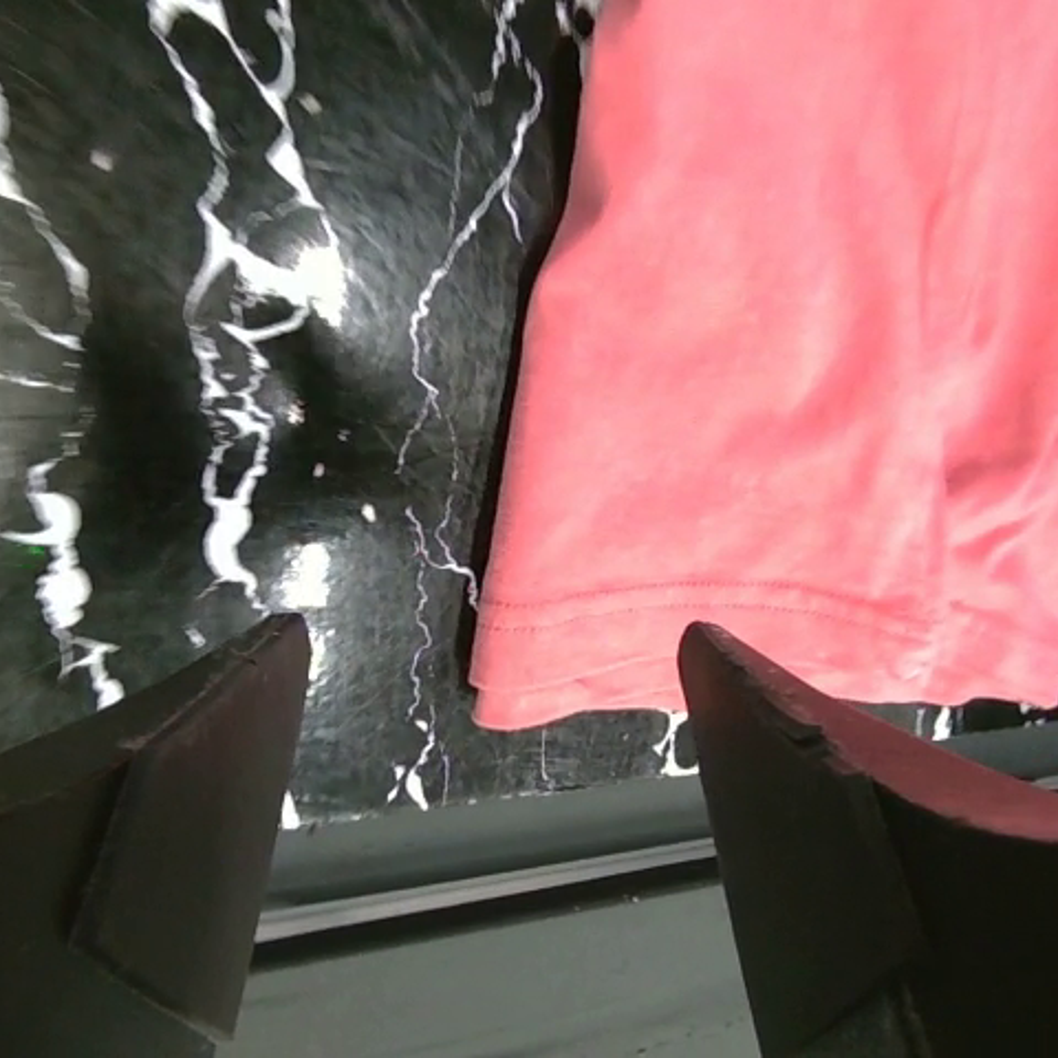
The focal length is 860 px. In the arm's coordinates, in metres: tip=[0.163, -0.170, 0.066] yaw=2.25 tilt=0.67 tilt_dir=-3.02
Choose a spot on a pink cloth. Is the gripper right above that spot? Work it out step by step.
Pink cloth: pixel (871, 285)
Going straight down, the gripper lands at: (399, 548)
Offset right in the picture ≈ 0.118 m
Offset up in the picture ≈ 0.060 m
Picture right, in the arm's axes = (cos(yaw), sin(yaw)) = (cos(2.25), sin(2.25)) = (-0.628, 0.778)
Picture up, in the arm's axes = (-sin(yaw), cos(yaw)) = (-0.778, -0.628)
Move = offset right · picture right + offset up · picture up = 0.118 · (-0.628, 0.778) + 0.060 · (-0.778, -0.628) = (-0.121, 0.054) m
Target = tip + move = (0.163, -0.170) + (-0.121, 0.054) = (0.042, -0.116) m
Distance to move = √((-0.121)² + 0.054²) = 0.133 m
Lined up (within 0.02 m)? 0.133 ≥ 0.02, so no
